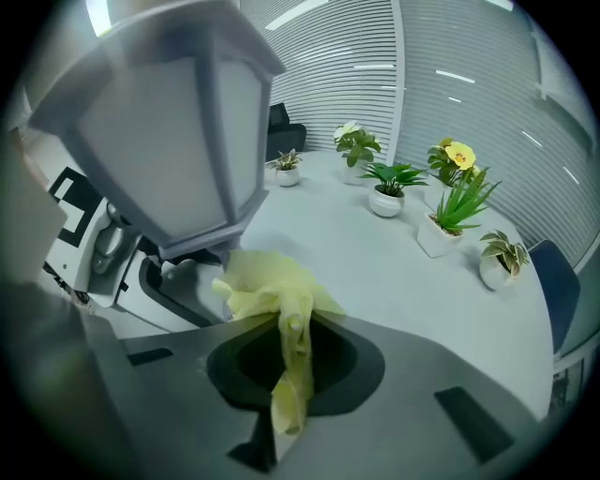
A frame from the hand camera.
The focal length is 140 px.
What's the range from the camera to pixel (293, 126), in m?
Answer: About 0.658 m from the camera.
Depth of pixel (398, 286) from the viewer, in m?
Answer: I'd estimate 0.136 m.
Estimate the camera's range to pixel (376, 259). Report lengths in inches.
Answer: The depth is 6.5 in.
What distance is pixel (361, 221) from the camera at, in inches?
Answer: 8.8 in, roughly.
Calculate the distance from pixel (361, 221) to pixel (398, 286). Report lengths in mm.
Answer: Looks like 120 mm.
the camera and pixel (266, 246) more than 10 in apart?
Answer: No
